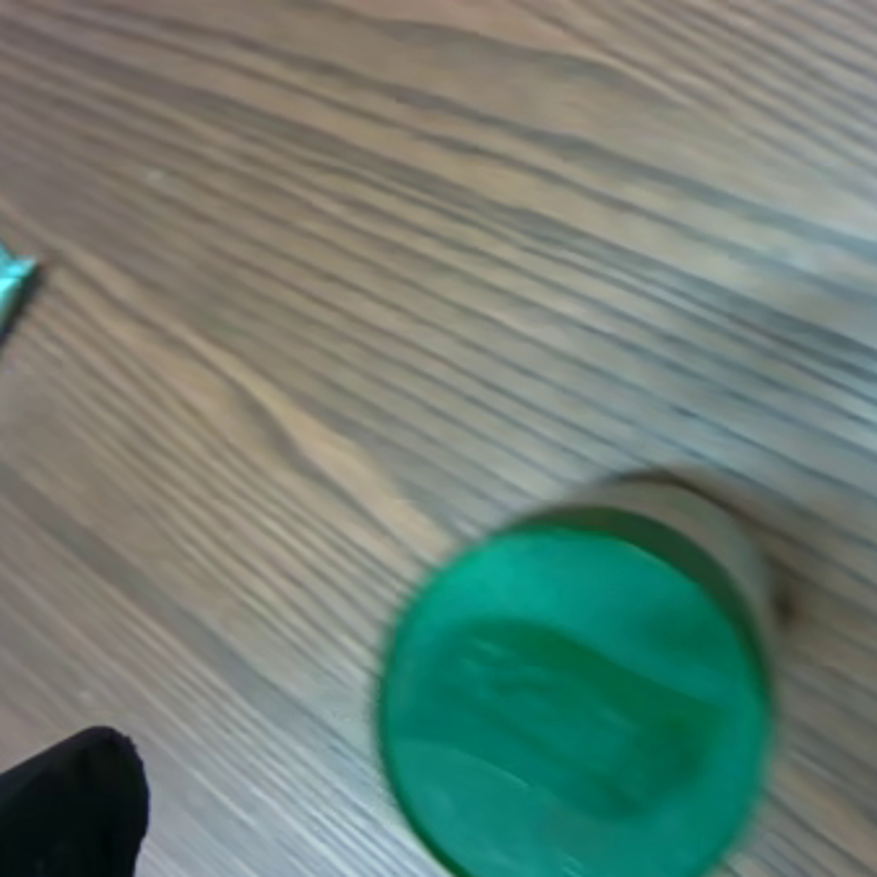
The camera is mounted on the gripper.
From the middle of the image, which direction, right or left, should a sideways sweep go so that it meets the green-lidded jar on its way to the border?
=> Right.
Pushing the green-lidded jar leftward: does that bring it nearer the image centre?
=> Yes.
